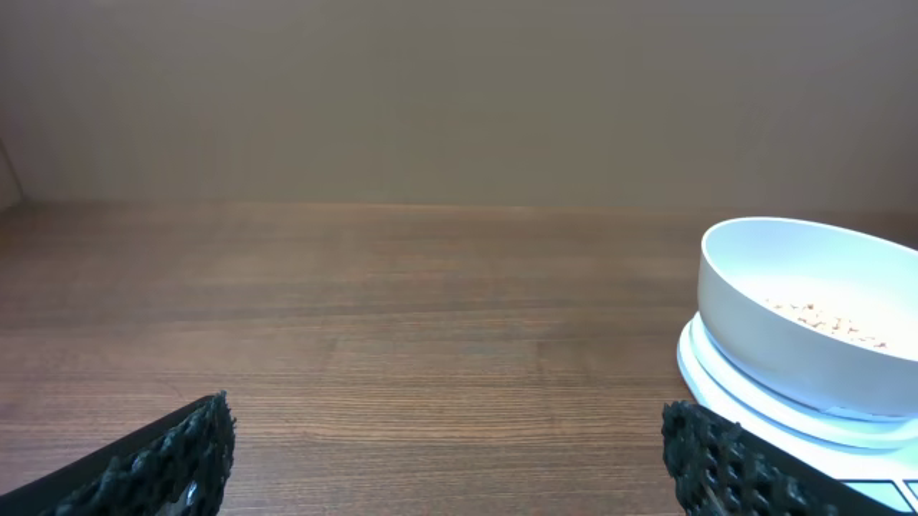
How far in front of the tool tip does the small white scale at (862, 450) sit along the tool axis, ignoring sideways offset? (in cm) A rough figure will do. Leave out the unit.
12
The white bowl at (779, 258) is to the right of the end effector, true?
yes
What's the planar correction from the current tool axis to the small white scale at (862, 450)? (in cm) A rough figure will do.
23 right, then 15 down
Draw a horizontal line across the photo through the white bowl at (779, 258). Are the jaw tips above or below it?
below
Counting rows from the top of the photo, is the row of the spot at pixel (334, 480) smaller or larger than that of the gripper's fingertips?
larger
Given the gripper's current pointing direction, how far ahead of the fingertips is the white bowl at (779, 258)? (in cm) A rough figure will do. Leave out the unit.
26
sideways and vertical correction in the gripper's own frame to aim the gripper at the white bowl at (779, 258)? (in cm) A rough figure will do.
25 right, then 9 down
